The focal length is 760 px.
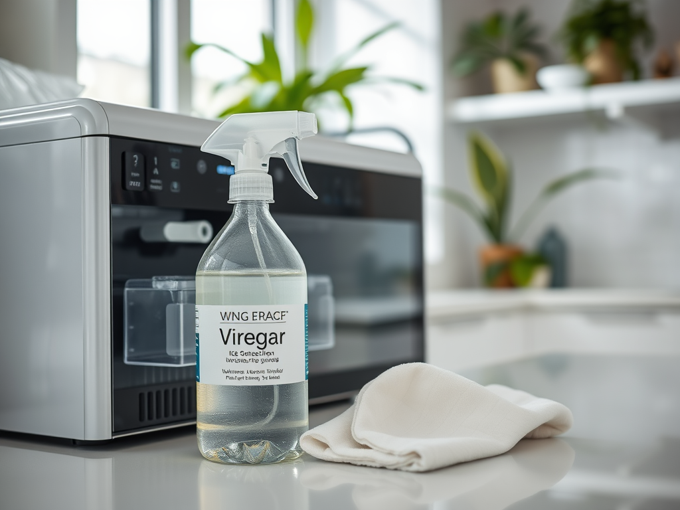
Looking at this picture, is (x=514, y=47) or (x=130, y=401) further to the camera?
(x=514, y=47)

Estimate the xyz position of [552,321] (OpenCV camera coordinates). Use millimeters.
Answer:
(692, 216, 2486)

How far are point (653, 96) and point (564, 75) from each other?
0.31 metres

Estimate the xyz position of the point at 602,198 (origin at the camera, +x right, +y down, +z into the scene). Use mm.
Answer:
(1034, -221, 3000)

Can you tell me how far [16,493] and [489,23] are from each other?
9.34ft

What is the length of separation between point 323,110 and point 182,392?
6.31 feet

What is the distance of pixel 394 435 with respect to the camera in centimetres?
54

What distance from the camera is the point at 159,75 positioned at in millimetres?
1759

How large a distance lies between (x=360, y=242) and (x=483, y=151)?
1940 millimetres

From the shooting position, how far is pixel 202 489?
0.46 m

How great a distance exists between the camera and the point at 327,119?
2.53 meters

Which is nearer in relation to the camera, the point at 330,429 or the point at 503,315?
the point at 330,429

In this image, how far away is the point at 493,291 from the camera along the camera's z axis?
9.12 ft

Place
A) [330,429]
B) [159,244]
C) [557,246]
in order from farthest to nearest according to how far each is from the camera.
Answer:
[557,246] > [159,244] > [330,429]

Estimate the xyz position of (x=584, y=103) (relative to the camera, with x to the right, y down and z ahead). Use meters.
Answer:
(0.86, -0.53, 2.68)

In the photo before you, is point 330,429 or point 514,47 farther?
point 514,47

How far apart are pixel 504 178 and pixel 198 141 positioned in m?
2.30

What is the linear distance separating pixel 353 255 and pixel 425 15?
2.23 metres

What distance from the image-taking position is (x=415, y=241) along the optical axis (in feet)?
3.15

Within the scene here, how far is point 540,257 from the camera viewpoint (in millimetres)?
2842

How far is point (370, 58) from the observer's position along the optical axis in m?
2.71

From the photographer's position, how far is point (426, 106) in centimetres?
291

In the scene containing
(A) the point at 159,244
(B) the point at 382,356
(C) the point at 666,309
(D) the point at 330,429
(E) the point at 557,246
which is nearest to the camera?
(D) the point at 330,429
